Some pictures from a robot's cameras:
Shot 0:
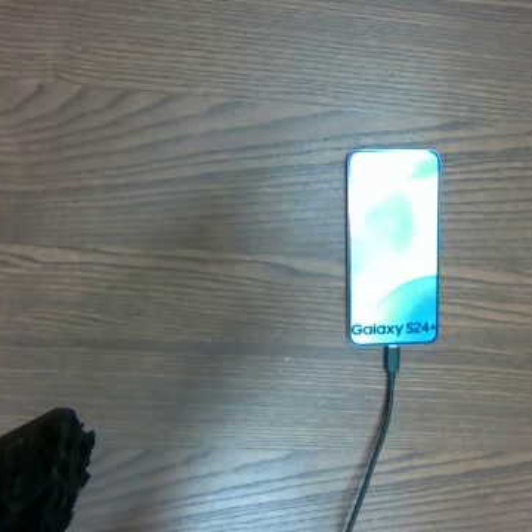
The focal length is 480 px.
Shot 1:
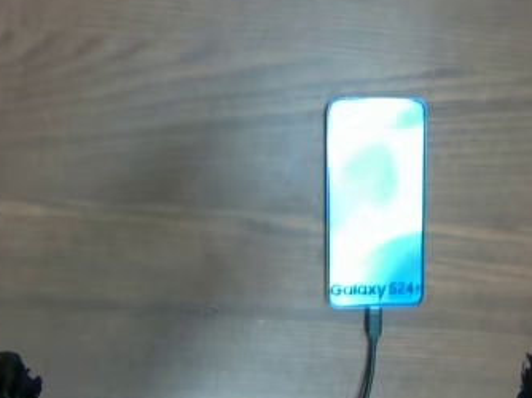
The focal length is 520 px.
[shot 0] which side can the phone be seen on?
right
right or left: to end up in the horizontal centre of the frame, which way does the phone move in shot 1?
left
